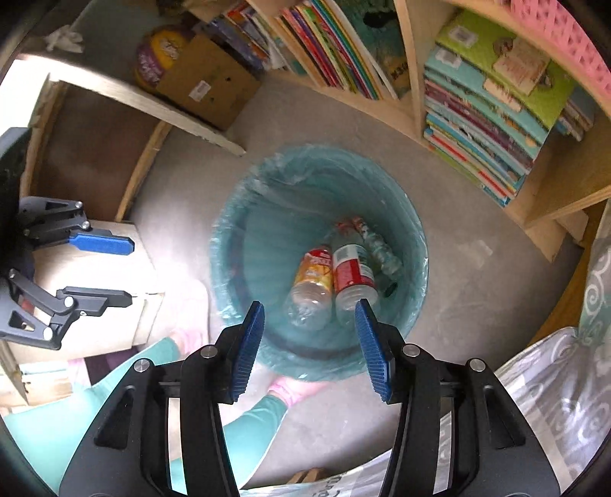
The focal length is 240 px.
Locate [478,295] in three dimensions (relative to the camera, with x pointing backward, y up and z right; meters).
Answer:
(-0.358, -0.086, 0.327)

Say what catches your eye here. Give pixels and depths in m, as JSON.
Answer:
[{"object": "cardboard box", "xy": [208, 82], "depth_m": 0.488}]

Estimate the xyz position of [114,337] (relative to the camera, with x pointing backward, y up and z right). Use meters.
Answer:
(-0.622, -0.327, -0.730)

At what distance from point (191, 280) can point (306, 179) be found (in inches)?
22.85

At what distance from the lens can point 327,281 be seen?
0.354 metres

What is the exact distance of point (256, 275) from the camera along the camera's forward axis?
0.326m

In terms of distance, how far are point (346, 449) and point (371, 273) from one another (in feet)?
1.575

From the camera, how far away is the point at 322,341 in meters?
0.293

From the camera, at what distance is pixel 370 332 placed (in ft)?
0.299

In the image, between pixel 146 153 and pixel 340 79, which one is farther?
pixel 146 153

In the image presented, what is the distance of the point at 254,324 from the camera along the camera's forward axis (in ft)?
0.336

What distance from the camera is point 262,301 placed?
1.038 feet

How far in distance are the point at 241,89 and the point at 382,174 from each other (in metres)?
0.627

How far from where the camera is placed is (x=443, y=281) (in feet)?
1.284

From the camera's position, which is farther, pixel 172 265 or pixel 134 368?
pixel 172 265

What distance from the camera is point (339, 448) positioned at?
0.444 metres

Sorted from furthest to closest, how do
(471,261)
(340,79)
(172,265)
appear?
(172,265), (340,79), (471,261)
